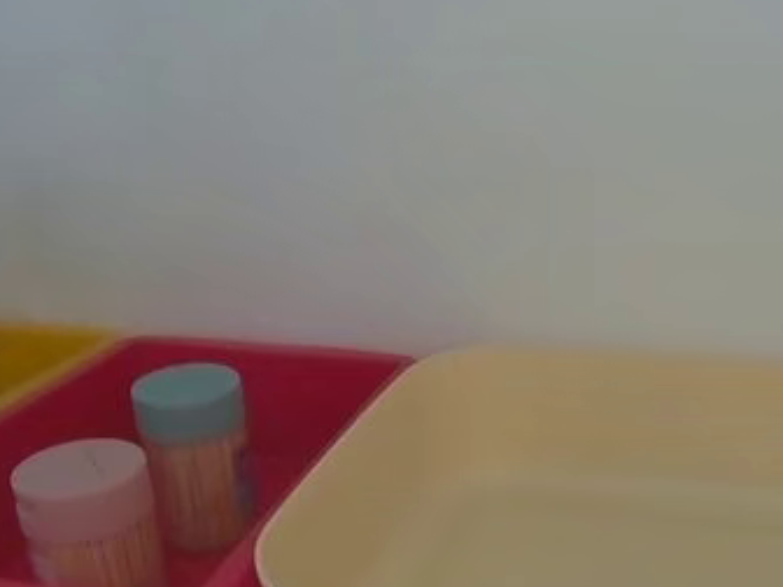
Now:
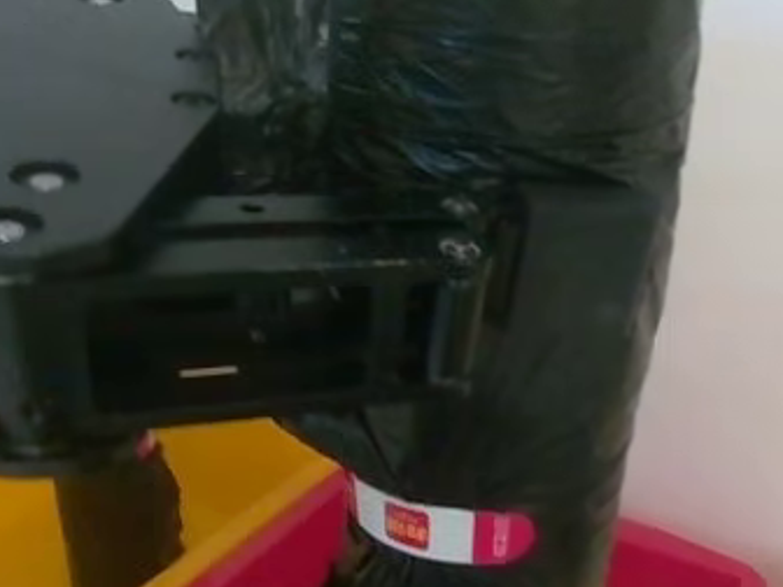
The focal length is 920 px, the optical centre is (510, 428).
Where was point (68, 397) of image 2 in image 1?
moved
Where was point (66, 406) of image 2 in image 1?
moved
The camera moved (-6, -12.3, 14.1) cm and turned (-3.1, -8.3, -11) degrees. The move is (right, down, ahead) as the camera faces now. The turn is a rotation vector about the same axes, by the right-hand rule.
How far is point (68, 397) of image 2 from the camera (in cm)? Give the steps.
In image 1: it moved, so can't triangulate
Depth by eye ~ 9.0 cm
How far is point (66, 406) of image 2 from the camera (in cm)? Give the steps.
In image 1: it moved, so can't triangulate
Depth by eye ~ 9.0 cm
